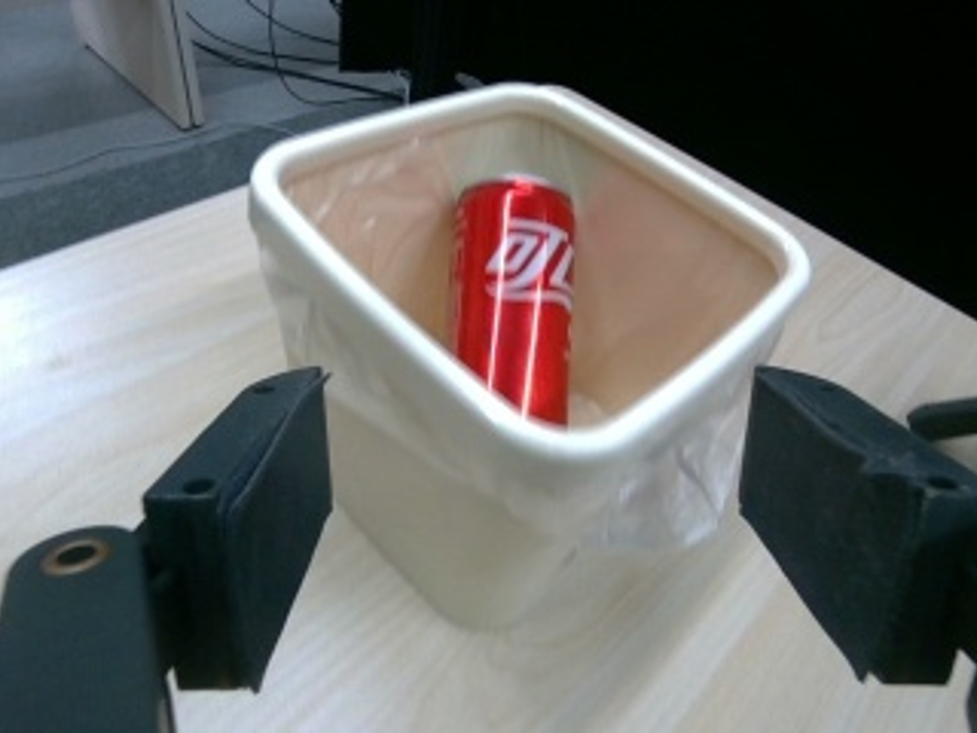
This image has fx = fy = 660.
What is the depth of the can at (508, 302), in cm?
28.2
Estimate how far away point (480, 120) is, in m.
0.287
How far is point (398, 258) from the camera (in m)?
0.304
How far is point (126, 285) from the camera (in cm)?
37.9
